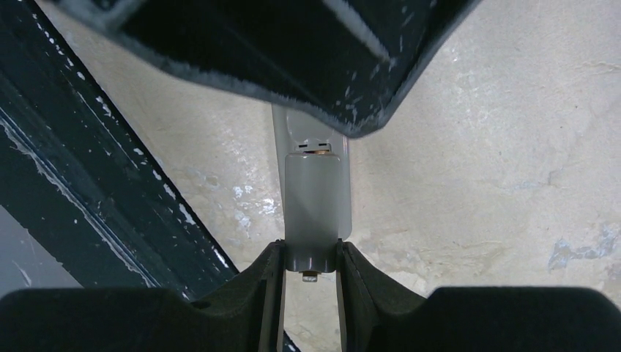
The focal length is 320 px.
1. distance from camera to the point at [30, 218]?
23.2 cm
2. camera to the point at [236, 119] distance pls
21.9 cm
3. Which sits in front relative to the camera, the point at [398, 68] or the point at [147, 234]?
The point at [398, 68]
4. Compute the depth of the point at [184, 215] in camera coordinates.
24.2 cm
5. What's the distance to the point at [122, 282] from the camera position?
25.5 cm
